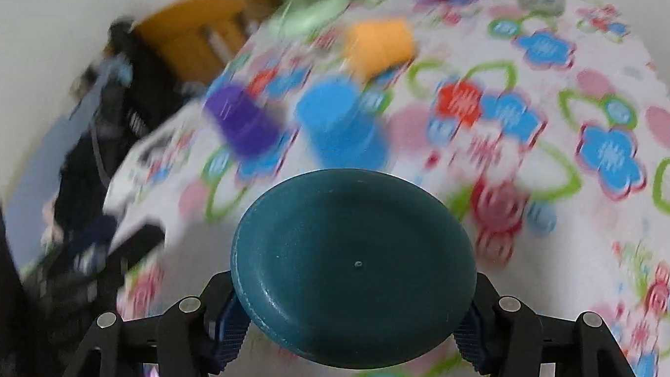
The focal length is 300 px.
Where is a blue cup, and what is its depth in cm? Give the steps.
Position in the image: (344, 135)
Endpoints: (311, 145), (371, 114)
Span in pixels = √((371 - 311)² + (145 - 114)²) = 68 px
Actual span ≈ 5.3 cm
Depth = focal length · actual span / span in pixels = 300 · 5.3 / 68 = 23.4 cm
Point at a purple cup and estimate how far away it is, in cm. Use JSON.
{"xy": [248, 128], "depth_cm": 30.6}
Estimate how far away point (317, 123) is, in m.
0.220
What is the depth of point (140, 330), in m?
0.061
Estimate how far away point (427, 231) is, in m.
0.086
